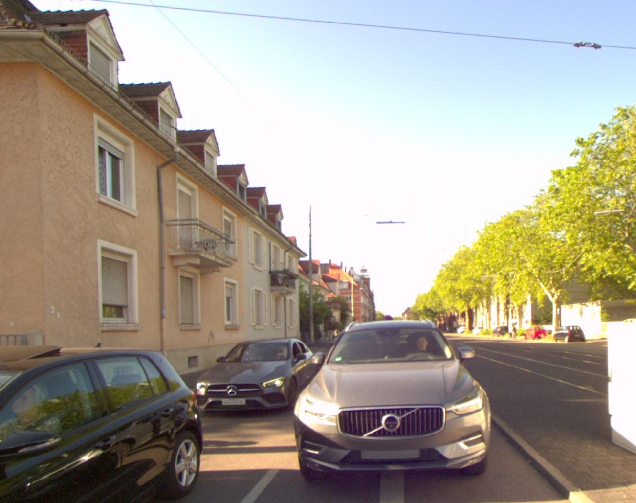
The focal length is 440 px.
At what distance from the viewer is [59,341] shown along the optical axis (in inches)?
416

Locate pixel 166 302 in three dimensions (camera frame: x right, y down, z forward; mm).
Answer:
(-4738, 1753, 15291)

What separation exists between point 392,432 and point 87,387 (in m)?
2.38

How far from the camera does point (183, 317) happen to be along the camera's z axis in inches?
661

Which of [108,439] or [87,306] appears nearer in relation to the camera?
[108,439]

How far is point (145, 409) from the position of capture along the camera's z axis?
162 inches

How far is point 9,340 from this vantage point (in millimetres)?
10221

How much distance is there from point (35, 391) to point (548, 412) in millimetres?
7113

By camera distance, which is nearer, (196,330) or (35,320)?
(35,320)

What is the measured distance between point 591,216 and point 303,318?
23252 millimetres

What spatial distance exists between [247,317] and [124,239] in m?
10.3

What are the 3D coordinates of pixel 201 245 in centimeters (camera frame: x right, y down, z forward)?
(-389, -9, 1662)

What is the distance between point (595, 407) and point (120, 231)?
40.4 ft

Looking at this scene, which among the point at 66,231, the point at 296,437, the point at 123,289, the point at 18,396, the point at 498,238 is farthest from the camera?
the point at 498,238

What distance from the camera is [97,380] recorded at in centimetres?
369

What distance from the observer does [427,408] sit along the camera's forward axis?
144 inches

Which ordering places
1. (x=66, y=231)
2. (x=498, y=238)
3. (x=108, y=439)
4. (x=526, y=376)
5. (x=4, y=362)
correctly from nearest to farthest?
(x=108, y=439), (x=4, y=362), (x=66, y=231), (x=526, y=376), (x=498, y=238)

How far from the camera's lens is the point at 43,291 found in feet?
34.1

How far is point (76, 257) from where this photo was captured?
1149 centimetres

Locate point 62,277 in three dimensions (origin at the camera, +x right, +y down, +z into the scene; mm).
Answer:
(-5531, 699, 11003)

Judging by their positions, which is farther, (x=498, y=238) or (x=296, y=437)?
(x=498, y=238)

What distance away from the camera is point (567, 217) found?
1044 inches

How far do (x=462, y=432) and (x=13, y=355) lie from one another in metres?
9.80
